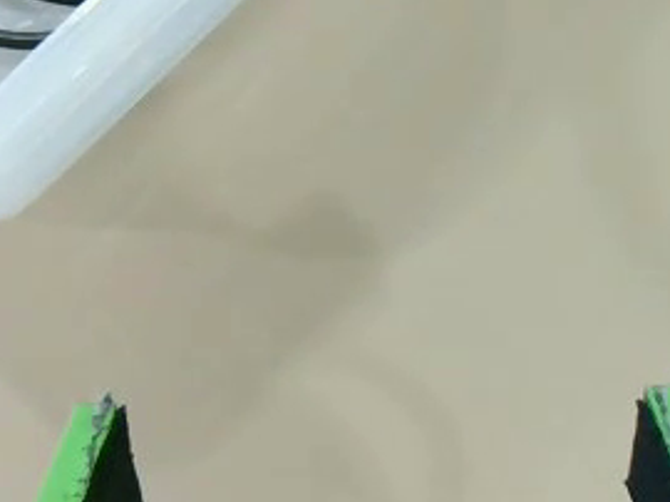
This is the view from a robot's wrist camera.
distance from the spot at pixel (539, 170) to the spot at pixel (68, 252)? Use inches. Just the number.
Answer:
7.0
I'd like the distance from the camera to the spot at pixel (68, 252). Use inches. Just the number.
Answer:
12.7
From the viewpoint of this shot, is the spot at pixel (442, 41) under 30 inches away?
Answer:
yes
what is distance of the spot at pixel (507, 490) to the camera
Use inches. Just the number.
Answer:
12.4
